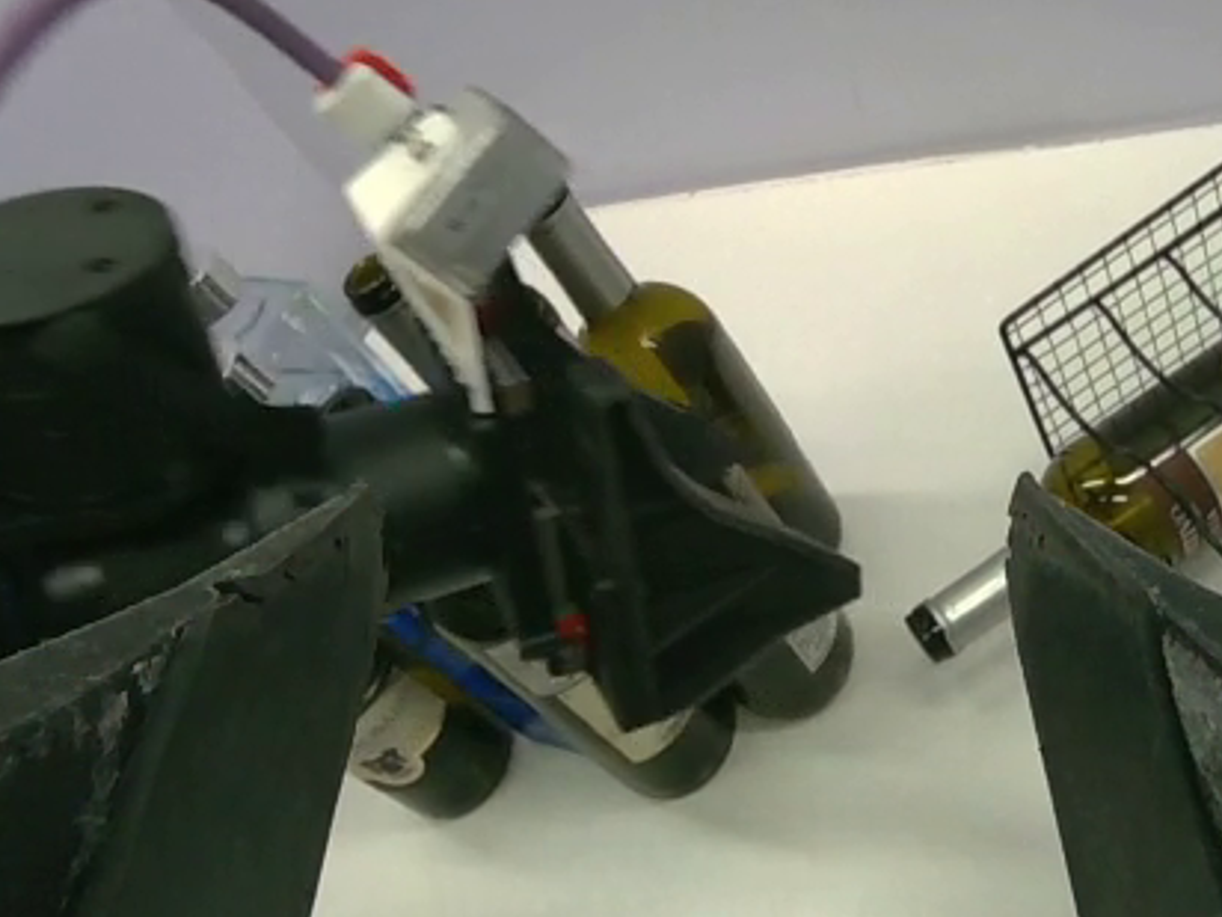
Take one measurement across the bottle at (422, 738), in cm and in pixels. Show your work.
True size ~ 6.1 cm
Edge pixels: (387, 793), (449, 699)
Size in the image = sqrt((449 - 387)**2 + (793 - 699)**2) = 113 px
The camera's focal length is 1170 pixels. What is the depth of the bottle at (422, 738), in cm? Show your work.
Depth = focal length * true size / size in the image = 1170 * 6.1 / 113 = 63.2 cm
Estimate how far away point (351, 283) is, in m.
0.489
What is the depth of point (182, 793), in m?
0.098
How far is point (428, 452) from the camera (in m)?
0.300
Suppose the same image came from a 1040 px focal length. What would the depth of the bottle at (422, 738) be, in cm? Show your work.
Depth = focal length * true size / size in the image = 1040 * 6.1 / 113 = 56.1 cm
